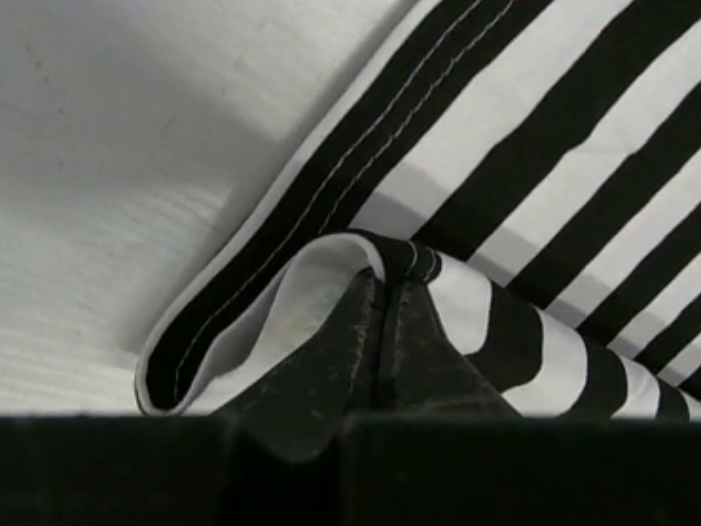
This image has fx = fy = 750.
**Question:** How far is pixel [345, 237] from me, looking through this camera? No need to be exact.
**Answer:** 0.16 m

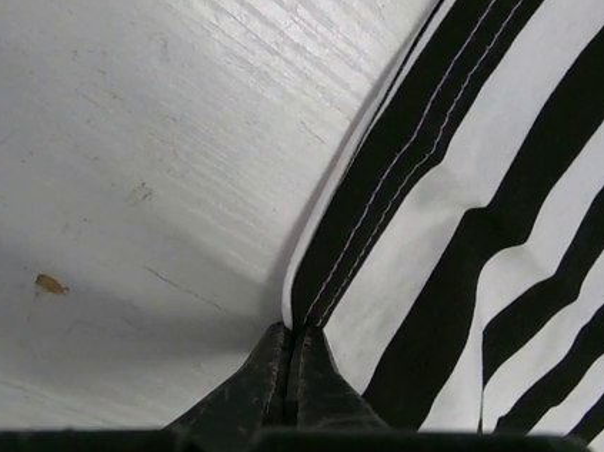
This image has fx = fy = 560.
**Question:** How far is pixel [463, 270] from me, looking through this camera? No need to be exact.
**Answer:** 0.15 m

